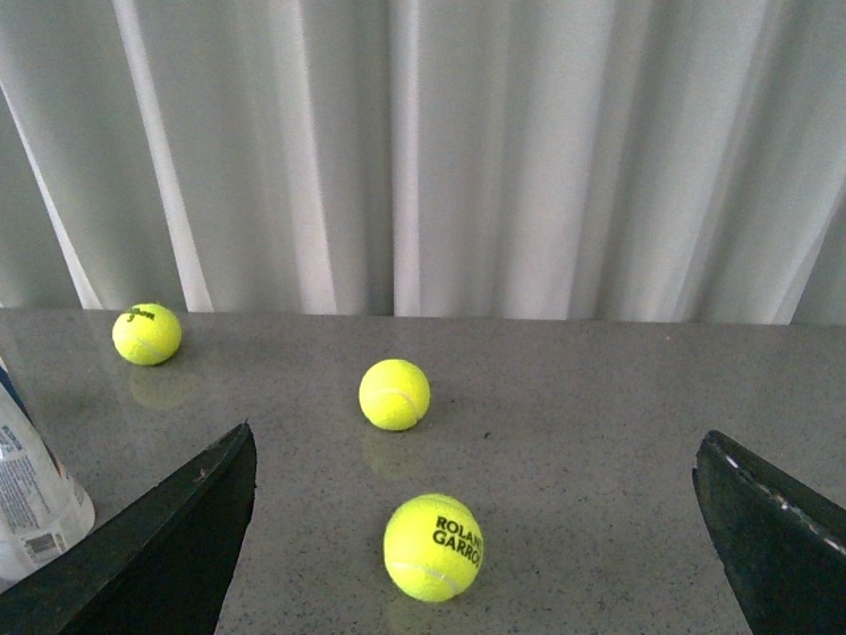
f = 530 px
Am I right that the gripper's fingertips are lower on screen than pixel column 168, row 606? No
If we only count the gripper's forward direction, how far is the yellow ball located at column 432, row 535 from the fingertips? About 14.5 centimeters
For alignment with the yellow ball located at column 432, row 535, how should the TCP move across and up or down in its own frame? Left 0.3 centimeters, then down 21.3 centimeters
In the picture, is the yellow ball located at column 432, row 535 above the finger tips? No
